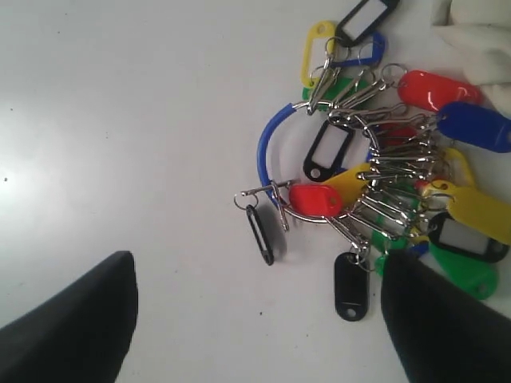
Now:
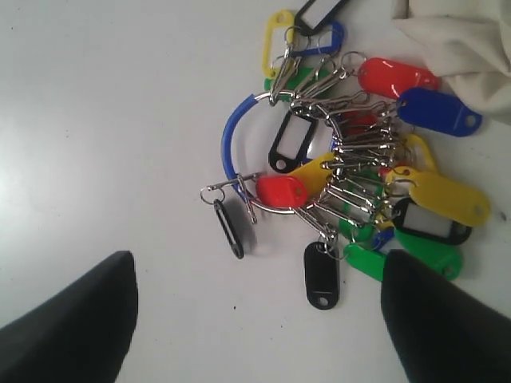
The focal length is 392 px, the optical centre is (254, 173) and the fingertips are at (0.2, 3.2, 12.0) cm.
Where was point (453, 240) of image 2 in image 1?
[489, 258]
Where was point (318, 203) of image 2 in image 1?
[351, 213]
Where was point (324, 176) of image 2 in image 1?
[359, 187]
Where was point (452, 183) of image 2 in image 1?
[491, 199]
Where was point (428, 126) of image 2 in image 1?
[468, 140]
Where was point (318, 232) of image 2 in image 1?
[350, 243]
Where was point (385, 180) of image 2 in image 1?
[422, 194]
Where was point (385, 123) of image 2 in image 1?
[424, 136]
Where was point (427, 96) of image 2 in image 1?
[468, 111]
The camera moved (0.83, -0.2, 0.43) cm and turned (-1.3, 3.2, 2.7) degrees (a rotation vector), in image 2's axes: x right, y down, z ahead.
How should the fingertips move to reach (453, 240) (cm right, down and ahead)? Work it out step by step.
Match in image 1: (489, 258)
Lens distortion: small
Without the rotation = (489, 258) rotated by (1.3, -3.2, -2.7) degrees = (463, 236)
Disparity in x = 463 - 453 = 10 px
Pixels from centre = 463 - 254 = 209 px
Depth = (focal length * move right - pixels from centre * move ahead) / disparity = (392 * 0.83 - 209 * 0.43) / 10 = (325.36 - 89.87) / 10 = 235.49 / 10 = 23.5 cm
Right of the camera = (x - centre x) * depth / focal length = (453 - 254) * 23.5 / 392 = 11.9 cm
Down from the camera = (y - centre y) * depth / focal length = (240 - 173) * 23.5 / 392 = 4.0 cm
Offset = (right, down, depth) - fingertips = (11.9, 4.0, 23.5) - (0.2, 3.2, 12.0) = (11.7, 0.8, 11.5) cm
Is that point where the fingertips would close? no
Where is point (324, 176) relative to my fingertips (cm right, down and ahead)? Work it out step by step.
Match in image 1: (359, 187)
Lens distortion: small
Without the rotation = (359, 187) rotated by (1.3, -3.2, -2.7) degrees = (336, 174)
Disparity in x = 336 - 324 = 12 px
Pixels from centre = 336 - 254 = 82 px
Depth = (focal length * move right - pixels from centre * move ahead) / disparity = (392 * 0.83 - 82 * 0.43) / 12 = (325.36 - 35.26) / 12 = 290.1 / 12 = 24.2 cm
Right of the camera = (x - centre x) * depth / focal length = (324 - 254) * 24.2 / 392 = 4.3 cm
Down from the camera = (y - centre y) * depth / focal length = (176 - 173) * 24.2 / 392 = 0.2 cm
Offset = (right, down, depth) - fingertips = (4.3, 0.2, 24.2) - (0.2, 3.2, 12.0) = (4.1, -3.0, 12.2) cm
Is that point where the fingertips would close? no
